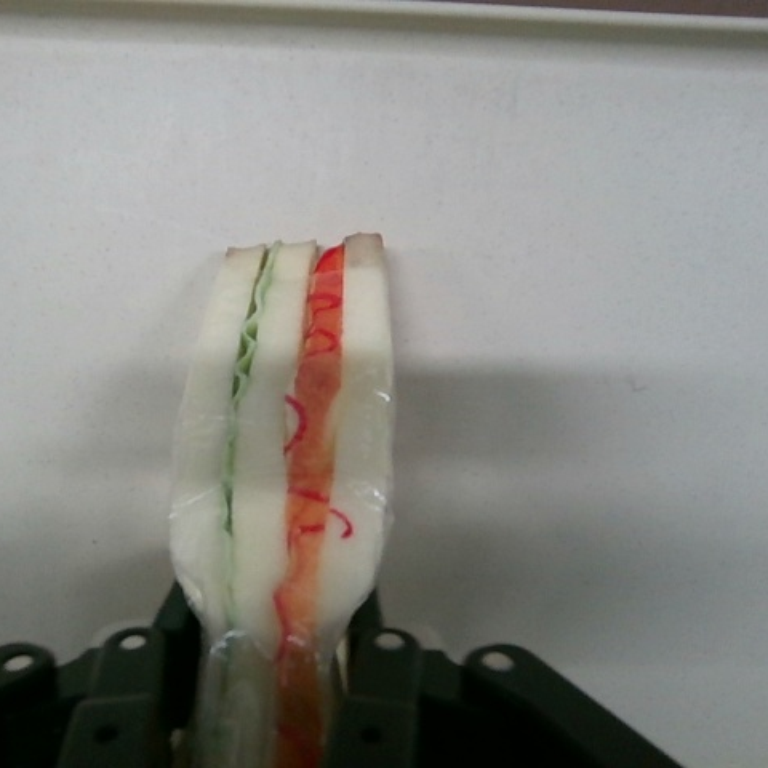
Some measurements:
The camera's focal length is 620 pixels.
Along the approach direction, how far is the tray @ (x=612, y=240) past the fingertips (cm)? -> 4.4 cm
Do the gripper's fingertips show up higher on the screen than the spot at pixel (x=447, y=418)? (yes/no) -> no
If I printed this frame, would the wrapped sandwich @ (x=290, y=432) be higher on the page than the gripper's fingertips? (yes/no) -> yes
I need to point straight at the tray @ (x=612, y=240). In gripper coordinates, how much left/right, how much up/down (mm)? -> 101 mm right, then 93 mm up
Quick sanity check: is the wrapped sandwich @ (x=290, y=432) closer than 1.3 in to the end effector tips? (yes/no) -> no
